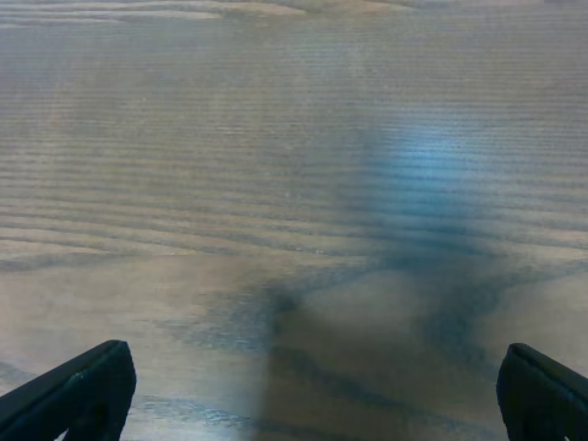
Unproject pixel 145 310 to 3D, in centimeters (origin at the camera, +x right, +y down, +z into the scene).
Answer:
(-7.4, 4.5, 20.0)

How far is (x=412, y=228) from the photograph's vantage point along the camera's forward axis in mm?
200

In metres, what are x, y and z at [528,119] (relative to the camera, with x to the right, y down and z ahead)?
(0.132, -0.057, 0.218)

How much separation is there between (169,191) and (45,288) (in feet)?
0.265

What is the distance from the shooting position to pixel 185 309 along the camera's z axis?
0.649ft

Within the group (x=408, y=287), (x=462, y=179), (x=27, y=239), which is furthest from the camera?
(x=27, y=239)

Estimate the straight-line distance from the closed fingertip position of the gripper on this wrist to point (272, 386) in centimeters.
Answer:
9.2

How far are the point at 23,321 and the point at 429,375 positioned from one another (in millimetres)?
200

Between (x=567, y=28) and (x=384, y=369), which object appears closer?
(x=384, y=369)

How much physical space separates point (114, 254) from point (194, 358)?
74 millimetres

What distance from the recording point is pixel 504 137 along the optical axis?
21.5cm

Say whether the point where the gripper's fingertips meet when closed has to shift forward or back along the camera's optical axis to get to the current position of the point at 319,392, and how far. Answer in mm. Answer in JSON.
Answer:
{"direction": "forward", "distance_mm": 78}

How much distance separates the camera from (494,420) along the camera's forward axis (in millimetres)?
159

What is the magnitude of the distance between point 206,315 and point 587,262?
0.183 meters

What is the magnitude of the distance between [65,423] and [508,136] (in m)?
0.230

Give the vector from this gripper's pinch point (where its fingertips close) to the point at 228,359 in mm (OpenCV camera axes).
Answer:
(-33, 30, 89)

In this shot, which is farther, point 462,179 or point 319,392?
point 462,179

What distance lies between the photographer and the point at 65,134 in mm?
259

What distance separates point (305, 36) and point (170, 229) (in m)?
0.158

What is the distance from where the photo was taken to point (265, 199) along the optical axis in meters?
0.219

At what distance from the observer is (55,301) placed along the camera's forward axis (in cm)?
20.9

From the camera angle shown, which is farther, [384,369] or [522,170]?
[522,170]

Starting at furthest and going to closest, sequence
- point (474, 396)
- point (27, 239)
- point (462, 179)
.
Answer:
point (27, 239)
point (462, 179)
point (474, 396)

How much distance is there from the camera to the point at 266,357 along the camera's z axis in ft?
0.599

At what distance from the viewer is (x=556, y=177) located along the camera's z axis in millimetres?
201

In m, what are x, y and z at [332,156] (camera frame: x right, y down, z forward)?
(0.022, -0.036, 0.225)

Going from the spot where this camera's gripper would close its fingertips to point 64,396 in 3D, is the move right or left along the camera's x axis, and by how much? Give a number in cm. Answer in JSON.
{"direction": "left", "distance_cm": 4.5}
